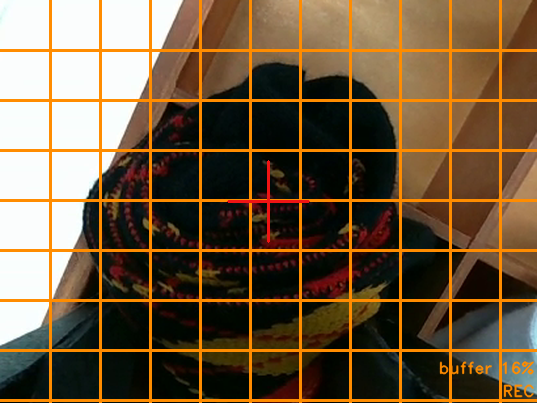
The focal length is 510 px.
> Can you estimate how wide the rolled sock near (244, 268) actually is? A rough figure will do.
6 centimetres.
